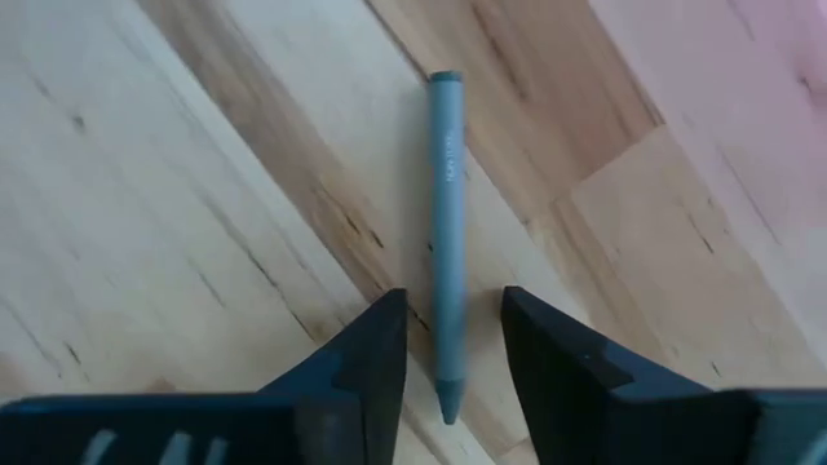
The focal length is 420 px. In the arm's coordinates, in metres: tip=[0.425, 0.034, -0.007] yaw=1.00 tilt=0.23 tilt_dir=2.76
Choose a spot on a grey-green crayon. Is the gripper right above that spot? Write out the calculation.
Grey-green crayon: pixel (445, 221)
Where the gripper would land: (461, 305)
Gap right in the image ≈ -0.005 m
Gap up in the image ≈ 0.022 m
Image right, in the arm's axes = (cos(yaw), sin(yaw)) = (cos(1.00), sin(1.00)) = (0.540, 0.841)
Image up, in the arm's axes = (-sin(yaw), cos(yaw)) = (-0.841, 0.540)
Move = gap right × image right + gap up × image up = -0.005 × (0.540, 0.841) + 0.022 × (-0.841, 0.540) = (-0.021, 0.008) m
New position = tip + move = (0.425, 0.034) + (-0.021, 0.008) = (0.404, 0.042) m
Distance to move = √((-0.021)² + 0.008²) = 0.022 m
Lined up (within 0.02 m)? 0.022 ≥ 0.02, so no
